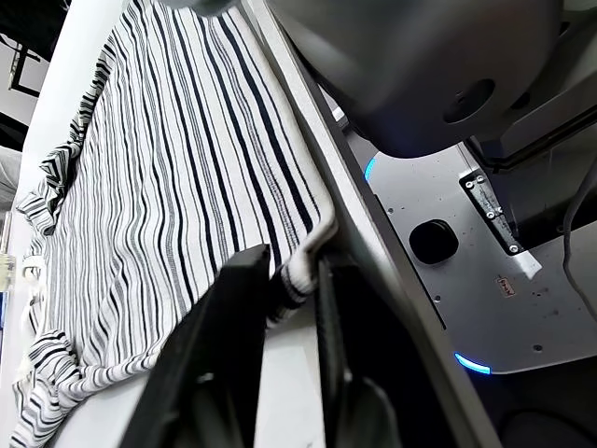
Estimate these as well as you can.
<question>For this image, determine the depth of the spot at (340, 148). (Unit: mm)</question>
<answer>106</answer>
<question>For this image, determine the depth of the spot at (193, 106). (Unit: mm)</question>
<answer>176</answer>
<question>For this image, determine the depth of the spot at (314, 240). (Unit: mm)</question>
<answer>94</answer>
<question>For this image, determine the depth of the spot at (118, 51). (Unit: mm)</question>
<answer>301</answer>
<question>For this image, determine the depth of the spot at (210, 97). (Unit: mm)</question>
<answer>165</answer>
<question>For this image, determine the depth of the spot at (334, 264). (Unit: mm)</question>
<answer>82</answer>
